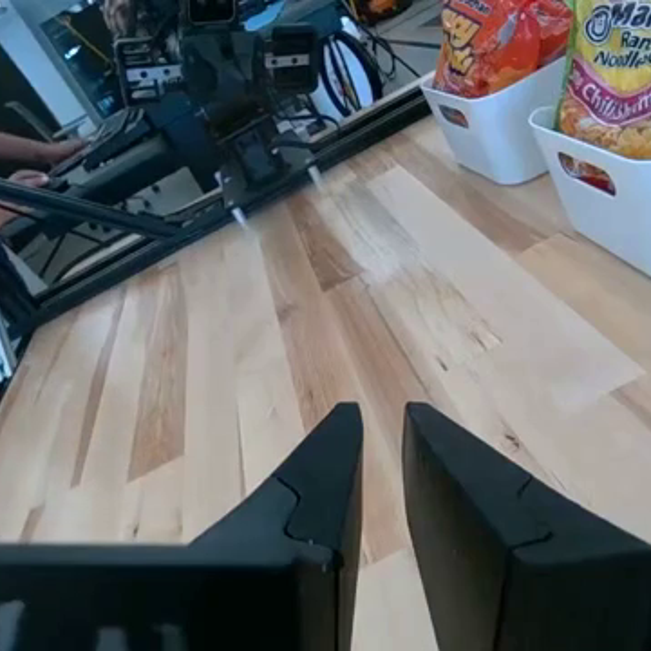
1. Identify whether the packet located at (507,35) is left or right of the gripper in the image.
Right
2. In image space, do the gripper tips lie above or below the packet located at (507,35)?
Below
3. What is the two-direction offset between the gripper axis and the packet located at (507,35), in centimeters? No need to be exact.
Right by 12 cm and up by 11 cm
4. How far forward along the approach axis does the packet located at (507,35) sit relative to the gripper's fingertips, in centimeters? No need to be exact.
Approx. 39 cm
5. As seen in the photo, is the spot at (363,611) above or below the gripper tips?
Below
